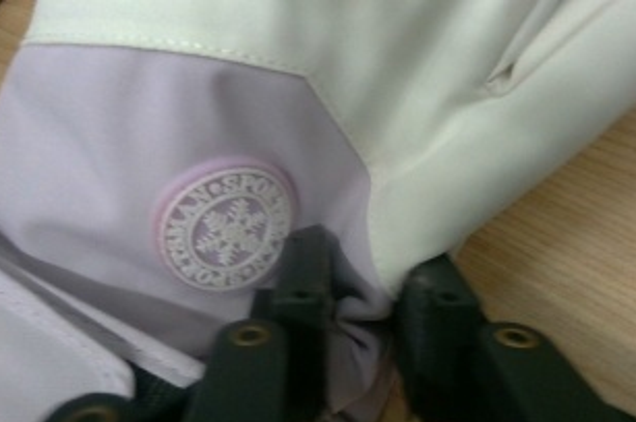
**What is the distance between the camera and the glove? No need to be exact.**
~73 mm

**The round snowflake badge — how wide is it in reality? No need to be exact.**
~25 mm

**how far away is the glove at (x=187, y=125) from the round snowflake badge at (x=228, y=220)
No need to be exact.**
~18 mm

